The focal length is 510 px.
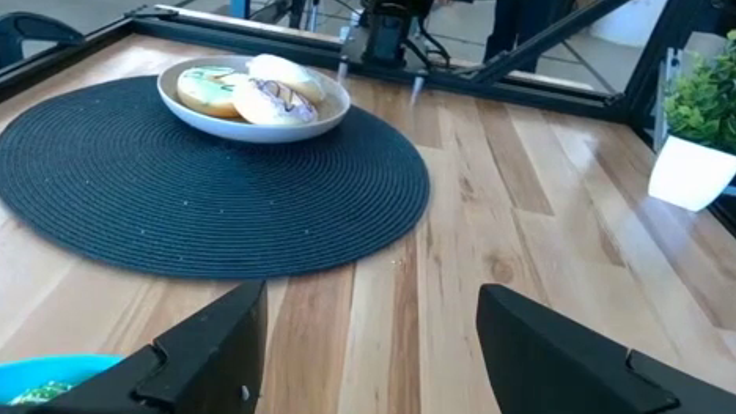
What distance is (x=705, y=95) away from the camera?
50.4 cm

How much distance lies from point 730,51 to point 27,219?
0.634m

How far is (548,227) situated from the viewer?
466mm

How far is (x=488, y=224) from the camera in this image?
0.452 m

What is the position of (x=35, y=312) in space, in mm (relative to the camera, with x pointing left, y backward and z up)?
(188, -274, -60)

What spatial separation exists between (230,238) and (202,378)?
308 mm

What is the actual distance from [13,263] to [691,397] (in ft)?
1.161

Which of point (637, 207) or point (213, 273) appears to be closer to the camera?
point (213, 273)

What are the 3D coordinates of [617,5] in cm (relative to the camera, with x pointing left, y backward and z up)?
(-32.3, -68.3, 26.1)

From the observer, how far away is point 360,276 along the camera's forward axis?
0.359m

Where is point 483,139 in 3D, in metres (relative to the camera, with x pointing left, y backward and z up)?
(-0.137, -0.621, 0.081)

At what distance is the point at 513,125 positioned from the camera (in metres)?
0.677

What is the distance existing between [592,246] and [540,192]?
88 mm

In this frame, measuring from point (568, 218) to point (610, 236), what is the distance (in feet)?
0.130

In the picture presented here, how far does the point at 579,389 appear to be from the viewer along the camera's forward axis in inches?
2.88

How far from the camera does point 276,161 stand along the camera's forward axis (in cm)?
46.9

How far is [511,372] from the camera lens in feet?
0.303

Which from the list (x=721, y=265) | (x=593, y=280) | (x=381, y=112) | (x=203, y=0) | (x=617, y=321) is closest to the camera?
(x=617, y=321)

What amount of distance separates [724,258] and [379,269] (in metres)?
0.333

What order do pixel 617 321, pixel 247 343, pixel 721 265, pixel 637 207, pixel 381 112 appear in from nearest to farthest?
1. pixel 247 343
2. pixel 617 321
3. pixel 721 265
4. pixel 637 207
5. pixel 381 112

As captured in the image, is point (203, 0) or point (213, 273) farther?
point (203, 0)

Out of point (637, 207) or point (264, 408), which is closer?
point (264, 408)

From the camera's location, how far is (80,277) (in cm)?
30.4
